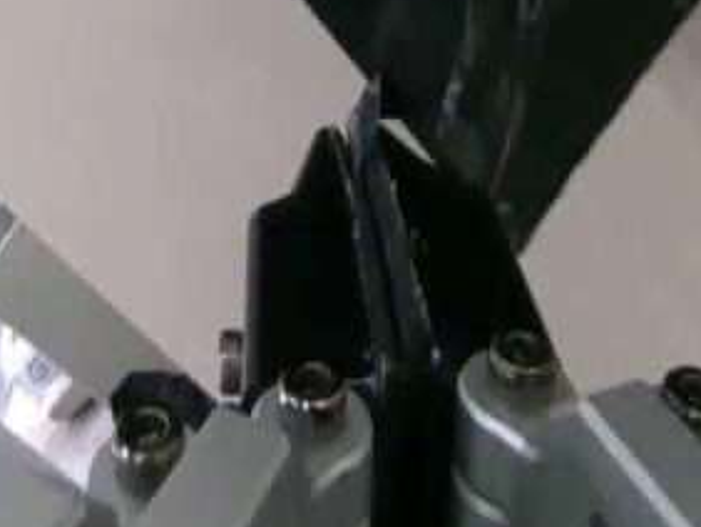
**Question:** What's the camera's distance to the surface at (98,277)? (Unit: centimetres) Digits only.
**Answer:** 58.2

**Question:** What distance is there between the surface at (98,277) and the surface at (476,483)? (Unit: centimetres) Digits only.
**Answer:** 52.8

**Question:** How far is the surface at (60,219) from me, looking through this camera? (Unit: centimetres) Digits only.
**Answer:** 55.4

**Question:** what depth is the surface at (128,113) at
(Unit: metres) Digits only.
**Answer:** 0.477

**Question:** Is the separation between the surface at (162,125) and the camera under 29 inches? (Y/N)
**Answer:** Y.

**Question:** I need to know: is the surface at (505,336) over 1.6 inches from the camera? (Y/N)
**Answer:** Y.

